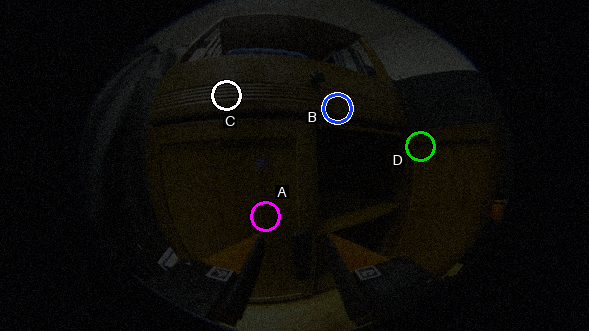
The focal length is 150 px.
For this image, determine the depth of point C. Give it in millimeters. 165
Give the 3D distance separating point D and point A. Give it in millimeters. 366
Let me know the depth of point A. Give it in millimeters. 204
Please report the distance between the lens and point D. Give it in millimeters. 246
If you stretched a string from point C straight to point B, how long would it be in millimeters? 171
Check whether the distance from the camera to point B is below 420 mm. Yes
